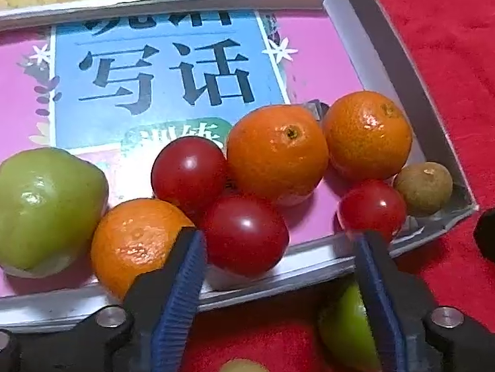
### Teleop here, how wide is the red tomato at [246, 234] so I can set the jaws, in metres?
Maybe 0.031 metres.

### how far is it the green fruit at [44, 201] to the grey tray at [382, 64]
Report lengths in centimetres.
roughly 18.2 centimetres

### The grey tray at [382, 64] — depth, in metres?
0.223 metres.

